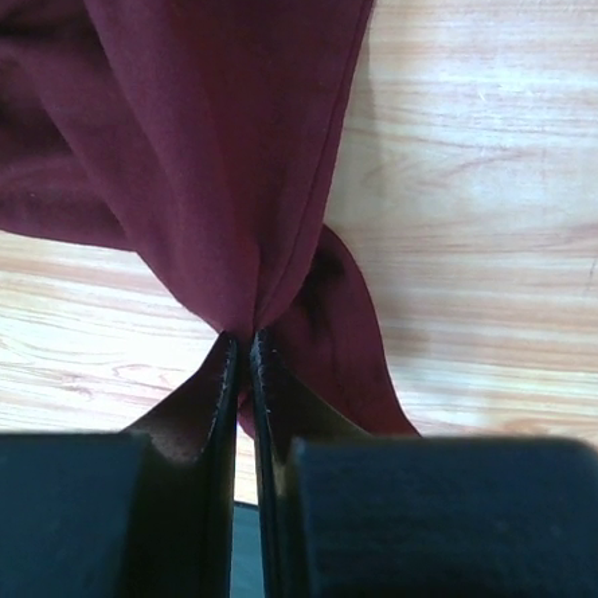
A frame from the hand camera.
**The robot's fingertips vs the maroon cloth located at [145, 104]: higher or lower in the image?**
Lower.

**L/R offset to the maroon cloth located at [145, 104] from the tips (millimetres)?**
Left by 30mm.

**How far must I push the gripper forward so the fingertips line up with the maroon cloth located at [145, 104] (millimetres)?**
56mm.

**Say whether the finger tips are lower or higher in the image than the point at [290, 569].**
Higher.

